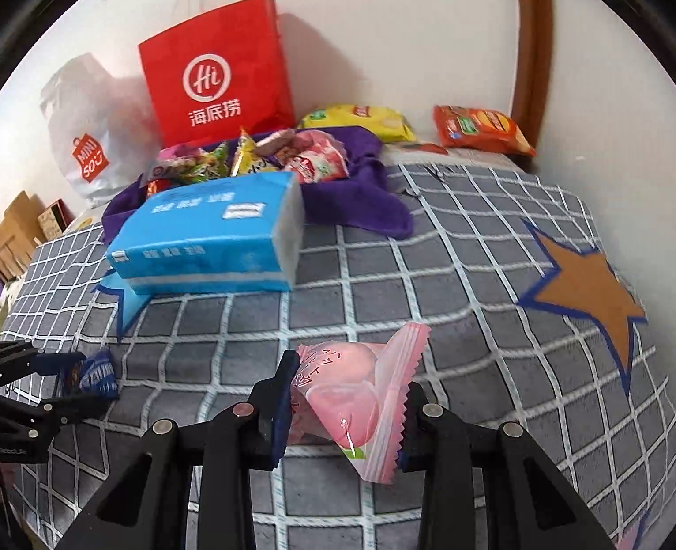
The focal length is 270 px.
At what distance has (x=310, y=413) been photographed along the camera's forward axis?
0.305ft

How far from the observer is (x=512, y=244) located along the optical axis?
20.9 centimetres

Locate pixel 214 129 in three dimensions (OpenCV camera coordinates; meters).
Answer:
(-0.202, -0.241, 0.367)

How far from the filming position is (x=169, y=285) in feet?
0.607

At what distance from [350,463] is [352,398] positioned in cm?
5.3

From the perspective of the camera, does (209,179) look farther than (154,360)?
Yes

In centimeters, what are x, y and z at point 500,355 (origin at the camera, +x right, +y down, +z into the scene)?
(9.7, 4.7, 13.6)

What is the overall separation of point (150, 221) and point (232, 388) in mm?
140

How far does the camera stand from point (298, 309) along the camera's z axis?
0.177 metres

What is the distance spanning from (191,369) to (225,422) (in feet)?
0.338

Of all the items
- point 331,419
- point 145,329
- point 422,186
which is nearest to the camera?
point 331,419

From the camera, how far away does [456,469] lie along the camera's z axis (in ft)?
0.161

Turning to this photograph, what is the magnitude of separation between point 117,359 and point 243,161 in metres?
0.240

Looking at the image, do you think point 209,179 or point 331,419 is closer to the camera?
point 331,419

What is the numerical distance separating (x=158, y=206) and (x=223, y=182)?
0.196 feet

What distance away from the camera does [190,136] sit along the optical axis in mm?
371

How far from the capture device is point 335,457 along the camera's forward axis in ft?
0.352

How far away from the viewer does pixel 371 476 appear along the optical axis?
0.064 meters

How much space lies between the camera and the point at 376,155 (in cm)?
28.2

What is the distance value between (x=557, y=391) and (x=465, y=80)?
54.2 cm

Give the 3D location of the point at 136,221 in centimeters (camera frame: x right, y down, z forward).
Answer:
(-16.7, -4.6, 17.7)

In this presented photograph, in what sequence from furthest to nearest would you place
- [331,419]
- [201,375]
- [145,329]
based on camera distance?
[145,329] → [201,375] → [331,419]

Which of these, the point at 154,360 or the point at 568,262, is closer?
the point at 154,360
